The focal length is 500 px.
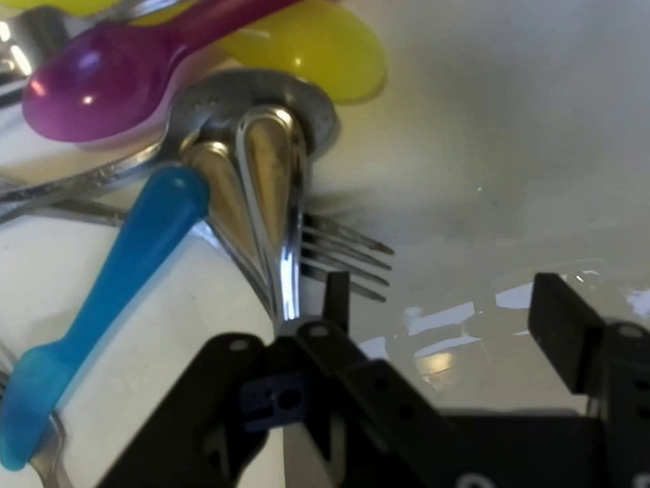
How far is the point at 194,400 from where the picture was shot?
0.097 m

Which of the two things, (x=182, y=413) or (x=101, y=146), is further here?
(x=101, y=146)

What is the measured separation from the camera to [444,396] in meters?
0.219

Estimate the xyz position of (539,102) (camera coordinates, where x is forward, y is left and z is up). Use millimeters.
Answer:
(178, -78, 52)

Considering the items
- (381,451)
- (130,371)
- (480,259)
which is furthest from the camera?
(130,371)

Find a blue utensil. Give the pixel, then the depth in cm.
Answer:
[121,271], 19.2 cm

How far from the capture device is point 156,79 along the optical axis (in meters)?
0.177

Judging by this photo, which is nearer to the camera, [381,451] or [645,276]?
[381,451]

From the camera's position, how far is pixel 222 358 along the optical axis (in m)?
0.110

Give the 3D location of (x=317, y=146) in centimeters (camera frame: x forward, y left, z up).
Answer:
(18.7, 0.2, 3.6)

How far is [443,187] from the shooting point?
7.51 inches

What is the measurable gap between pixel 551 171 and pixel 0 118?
0.210m

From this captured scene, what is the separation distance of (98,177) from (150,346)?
7.5 cm

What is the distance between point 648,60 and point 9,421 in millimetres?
292

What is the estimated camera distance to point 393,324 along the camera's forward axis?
21.0cm

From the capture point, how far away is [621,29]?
0.169 m

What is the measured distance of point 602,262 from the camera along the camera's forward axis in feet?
0.638

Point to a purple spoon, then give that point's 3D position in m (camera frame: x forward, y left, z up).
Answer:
[101,81], at (0.175, 0.077, 0.056)

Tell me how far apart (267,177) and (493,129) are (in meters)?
0.085
